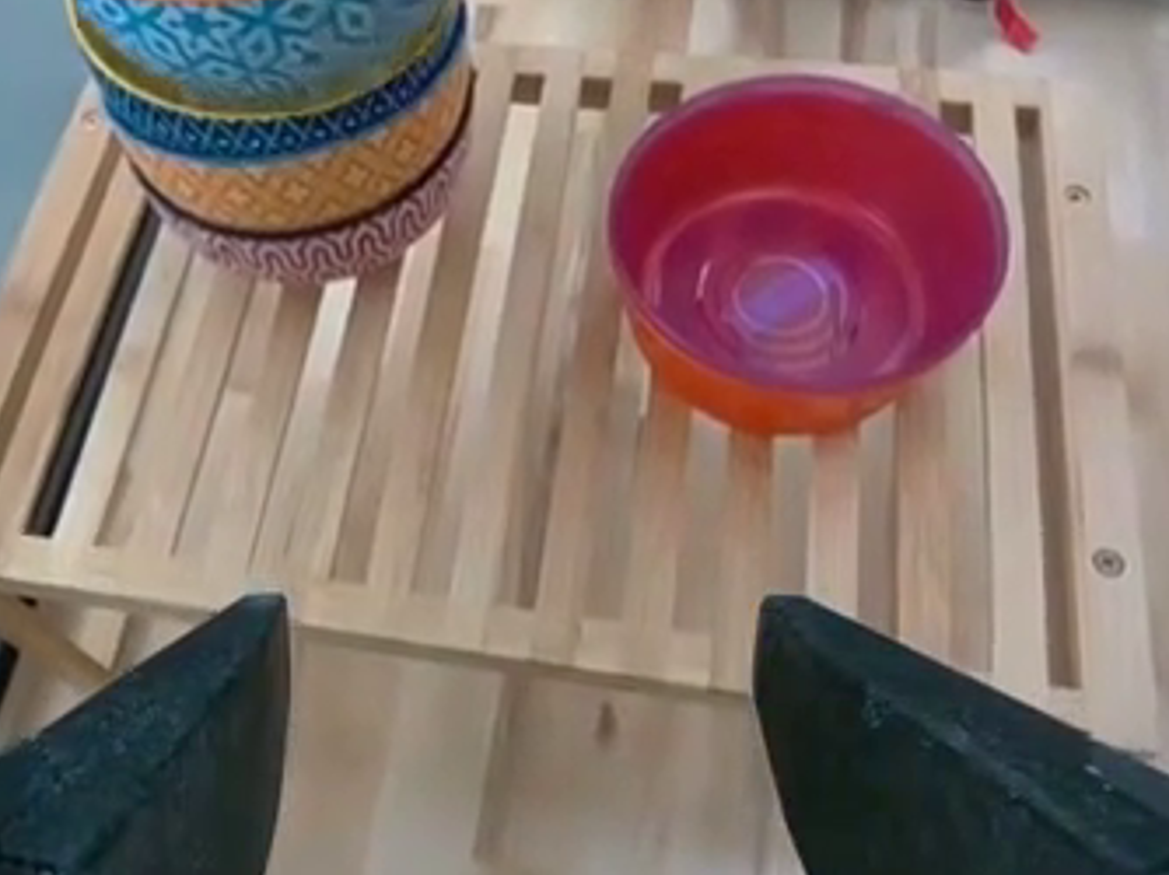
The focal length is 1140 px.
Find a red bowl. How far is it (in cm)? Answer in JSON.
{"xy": [806, 208], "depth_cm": 38.7}
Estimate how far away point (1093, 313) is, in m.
0.38
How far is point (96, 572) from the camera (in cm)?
36.9
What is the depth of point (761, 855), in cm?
46.5
